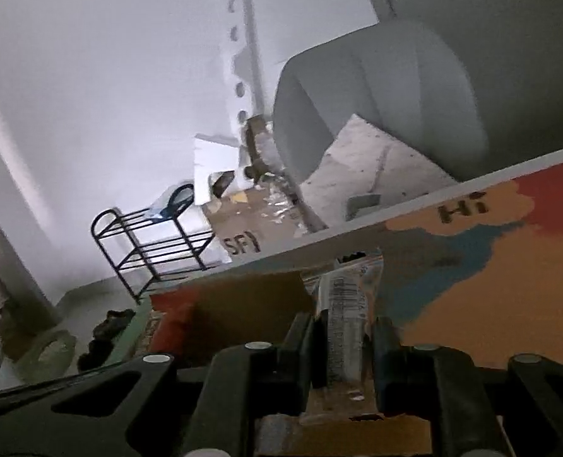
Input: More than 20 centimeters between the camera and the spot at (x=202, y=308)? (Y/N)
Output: Y
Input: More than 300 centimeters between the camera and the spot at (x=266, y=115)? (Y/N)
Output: N
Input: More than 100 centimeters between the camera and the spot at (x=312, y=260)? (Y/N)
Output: N
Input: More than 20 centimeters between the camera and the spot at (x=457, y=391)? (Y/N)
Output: N
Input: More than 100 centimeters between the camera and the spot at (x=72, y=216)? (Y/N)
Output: Y
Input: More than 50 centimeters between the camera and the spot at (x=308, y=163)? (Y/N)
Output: Y
